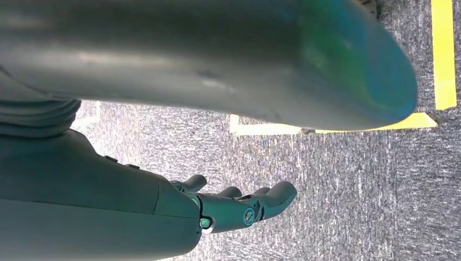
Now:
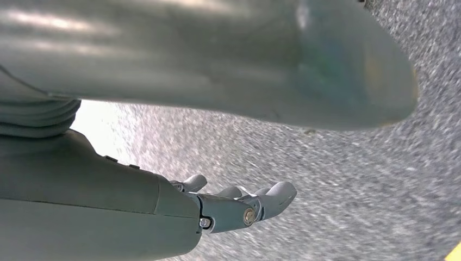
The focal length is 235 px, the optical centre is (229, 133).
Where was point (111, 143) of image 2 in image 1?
[126, 137]
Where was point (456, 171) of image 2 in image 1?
out of view
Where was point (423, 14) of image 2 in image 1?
out of view
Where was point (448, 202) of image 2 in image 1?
out of view
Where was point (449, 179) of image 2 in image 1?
out of view
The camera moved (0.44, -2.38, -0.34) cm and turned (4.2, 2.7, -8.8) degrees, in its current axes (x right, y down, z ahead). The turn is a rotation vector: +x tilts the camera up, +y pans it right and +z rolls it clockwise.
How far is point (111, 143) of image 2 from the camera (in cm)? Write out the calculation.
Same point in image 1: (126, 137)
Lens distortion: small
With the camera's turn undone = (126, 137) rotated by (-4.2, -2.7, 8.8) degrees = (112, 137)
Shift in y = 137 - 143 = -6 px, too small to triangulate
Depth by eye ≈ 95.0 cm
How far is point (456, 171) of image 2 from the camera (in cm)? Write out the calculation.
Same point in image 1: out of view, so can't triangulate
Depth by eye ≈ 41.2 cm
